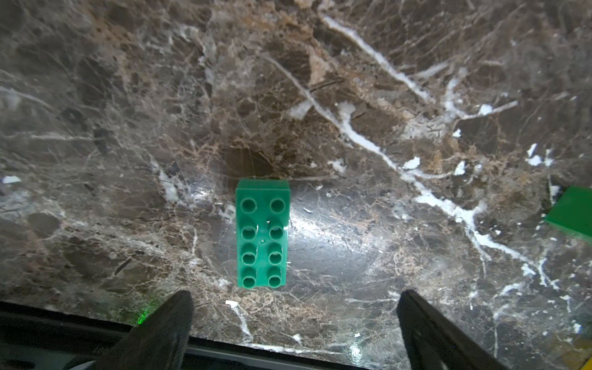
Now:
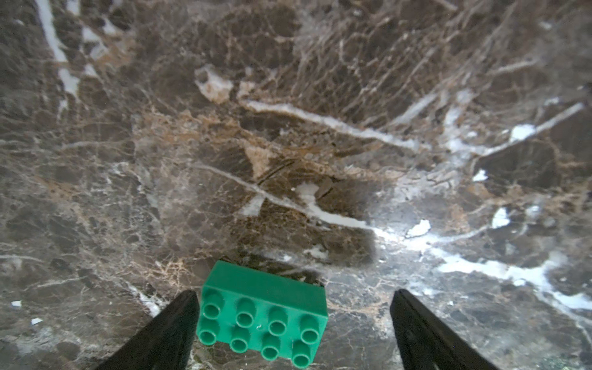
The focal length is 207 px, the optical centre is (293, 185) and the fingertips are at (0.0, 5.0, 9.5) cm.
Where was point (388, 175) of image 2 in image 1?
[404, 114]
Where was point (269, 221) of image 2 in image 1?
[308, 127]
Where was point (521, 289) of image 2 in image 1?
[458, 225]
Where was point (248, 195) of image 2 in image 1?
[299, 98]
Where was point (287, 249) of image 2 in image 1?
[315, 157]
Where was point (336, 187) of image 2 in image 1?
[367, 112]
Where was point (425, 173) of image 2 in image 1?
[427, 121]
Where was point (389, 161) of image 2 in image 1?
[408, 103]
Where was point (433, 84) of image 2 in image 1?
[448, 56]
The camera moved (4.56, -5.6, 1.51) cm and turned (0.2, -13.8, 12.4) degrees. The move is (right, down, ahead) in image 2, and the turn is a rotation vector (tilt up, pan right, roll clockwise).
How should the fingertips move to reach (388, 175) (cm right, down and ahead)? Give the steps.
Same point in image 1: (404, 114)
Lens distortion: small
Without the rotation = (404, 114) rotated by (-0.2, 13.8, -12.4) degrees = (456, 71)
Disparity in y = 71 − 175 = -104 px
Pixels from centre = 71 − 185 = -114 px
Depth = (focal length × move down − pixels from centre × move ahead) / disparity = (207 × (-5.6) − (-114) × 1.51) / (-104) = (-1159.2 − (-172.14)) / (-104) = -987.06 / (-104) = 9.5 cm
Right of the camera = (x − centre x) × depth / focal length = (388 − 293) × 9.5 / 207 = 4.4 cm
Down from the camera = (y − centre y) × depth / focal length = (175 − 185) × 9.5 / 207 = -0.5 cm
Offset = (right, down, depth) − fingertips = (4.4, -0.5, 9.5) − (0.0, 5.0, 9.5) = (4.4, -5.5, 0.0) cm
If I closed now, would that point be between the fingertips? no
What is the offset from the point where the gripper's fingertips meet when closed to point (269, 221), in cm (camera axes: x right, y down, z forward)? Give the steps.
Same point in image 1: (308, 127)
Lens distortion: small
Without the rotation = (308, 127) rotated by (-0.2, 13.8, -12.4) degrees = (346, 118)
Disparity in y = 118 − 221 = -103 px
Pixels from centre = 118 − 185 = -67 px
Depth = (focal length × move down − pixels from centre × move ahead) / disparity = (207 × (-5.6) − (-67) × 1.51) / (-103) = (-1159.2 − (-101.17)) / (-103) = -1058.03 / (-103) = 10.3 cm
Right of the camera = (x − centre x) × depth / focal length = (269 − 293) × 10.3 / 207 = -1.2 cm
Down from the camera = (y − centre y) × depth / focal length = (221 − 185) × 10.3 / 207 = 1.8 cm
Offset = (right, down, depth) − fingertips = (-1.2, 1.8, 10.3) − (0.0, 5.0, 9.5) = (-1.2, -3.2, 0.8) cm
If I closed now, would that point be between the fingertips? no
